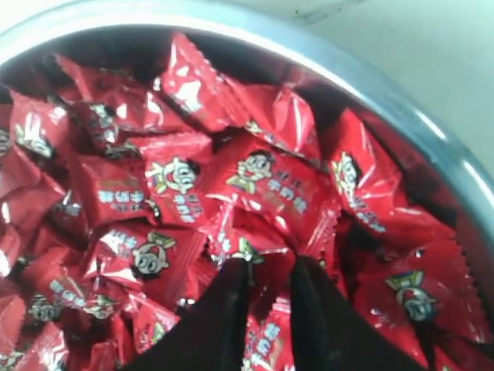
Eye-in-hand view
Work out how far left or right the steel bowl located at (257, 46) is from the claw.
Left: 3 millimetres
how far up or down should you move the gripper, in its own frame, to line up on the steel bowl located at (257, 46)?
Up: 65 millimetres
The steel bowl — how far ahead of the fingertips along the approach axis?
10 millimetres
